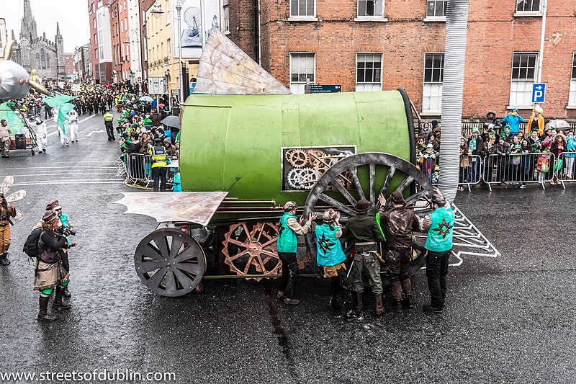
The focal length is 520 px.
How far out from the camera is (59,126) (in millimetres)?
25031

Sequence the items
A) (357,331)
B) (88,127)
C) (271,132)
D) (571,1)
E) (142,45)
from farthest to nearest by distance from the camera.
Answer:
(142,45)
(88,127)
(571,1)
(271,132)
(357,331)

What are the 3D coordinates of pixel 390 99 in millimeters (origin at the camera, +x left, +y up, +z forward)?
(-1711, 1537, 8727)

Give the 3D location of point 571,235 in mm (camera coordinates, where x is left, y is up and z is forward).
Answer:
(-6090, -944, 11250)

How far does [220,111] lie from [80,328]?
401cm

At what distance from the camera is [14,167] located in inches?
795

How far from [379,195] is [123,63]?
230 feet

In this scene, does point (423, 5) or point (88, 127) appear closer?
point (423, 5)

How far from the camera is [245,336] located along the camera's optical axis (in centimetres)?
706

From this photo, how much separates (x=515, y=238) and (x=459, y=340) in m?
5.13

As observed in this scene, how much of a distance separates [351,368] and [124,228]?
24.9 ft

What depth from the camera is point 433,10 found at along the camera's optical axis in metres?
22.2

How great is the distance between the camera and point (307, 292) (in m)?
8.53

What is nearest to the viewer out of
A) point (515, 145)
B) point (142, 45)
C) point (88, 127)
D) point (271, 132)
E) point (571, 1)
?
point (271, 132)

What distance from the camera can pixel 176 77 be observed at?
36219 mm

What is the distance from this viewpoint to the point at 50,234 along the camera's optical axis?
7.43 metres

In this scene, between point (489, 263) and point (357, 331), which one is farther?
point (489, 263)

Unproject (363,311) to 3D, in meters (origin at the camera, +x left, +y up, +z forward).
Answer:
(-1.13, -1.79, 7.86)

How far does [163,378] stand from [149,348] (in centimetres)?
75

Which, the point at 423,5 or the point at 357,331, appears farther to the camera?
the point at 423,5

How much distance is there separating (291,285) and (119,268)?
11.5 ft

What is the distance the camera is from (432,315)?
7641mm

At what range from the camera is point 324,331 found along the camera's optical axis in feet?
23.6
